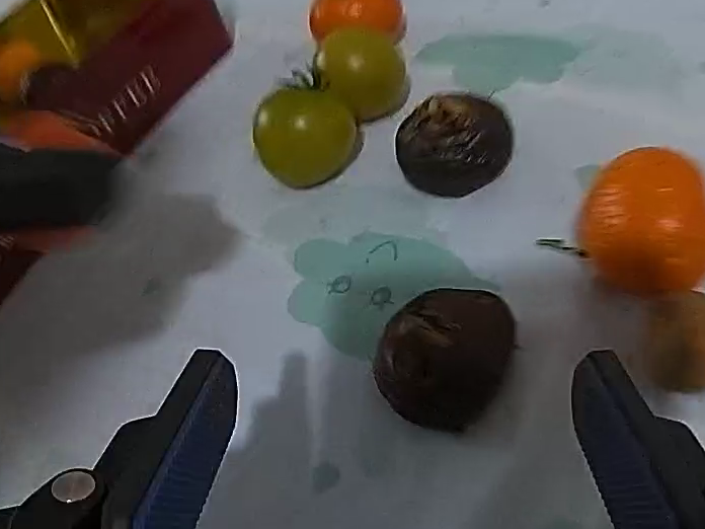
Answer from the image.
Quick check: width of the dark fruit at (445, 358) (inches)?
1.3 inches
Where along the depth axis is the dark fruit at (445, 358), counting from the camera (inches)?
5.5 inches
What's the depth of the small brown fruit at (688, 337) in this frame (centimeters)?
12.8 centimeters
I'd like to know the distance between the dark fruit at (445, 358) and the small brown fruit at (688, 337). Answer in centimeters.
5.6 centimeters
